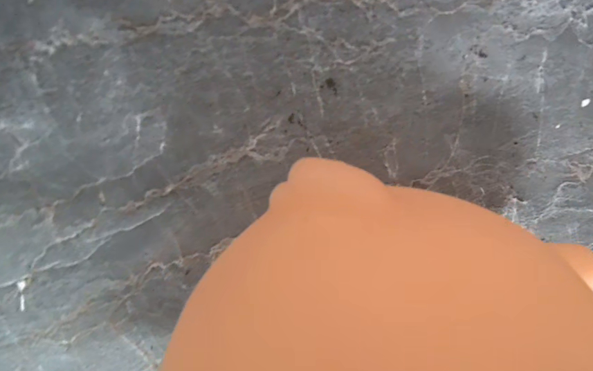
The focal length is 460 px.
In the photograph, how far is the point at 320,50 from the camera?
5.31 inches

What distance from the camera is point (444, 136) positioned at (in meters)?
0.14

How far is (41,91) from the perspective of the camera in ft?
0.44

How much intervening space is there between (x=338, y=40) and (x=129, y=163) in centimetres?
6.5

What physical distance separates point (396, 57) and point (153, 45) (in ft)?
0.21

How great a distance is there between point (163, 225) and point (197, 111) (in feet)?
0.11

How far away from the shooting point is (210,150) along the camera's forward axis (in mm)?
139

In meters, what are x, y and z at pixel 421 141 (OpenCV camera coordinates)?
(0.039, -0.013, 0.142)

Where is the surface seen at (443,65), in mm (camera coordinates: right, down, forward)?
(45, -33, 137)

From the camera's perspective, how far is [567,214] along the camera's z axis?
15.0cm

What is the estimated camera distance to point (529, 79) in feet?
0.46

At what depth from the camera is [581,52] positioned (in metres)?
0.14

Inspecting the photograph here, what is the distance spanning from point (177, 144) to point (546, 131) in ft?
0.37

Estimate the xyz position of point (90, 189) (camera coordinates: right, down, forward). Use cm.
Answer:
(-5.4, 0.2, 13.9)

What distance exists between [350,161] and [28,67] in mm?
84

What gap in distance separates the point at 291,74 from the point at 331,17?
0.02 metres

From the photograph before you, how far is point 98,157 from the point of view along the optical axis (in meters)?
0.14

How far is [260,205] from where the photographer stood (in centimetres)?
14.3
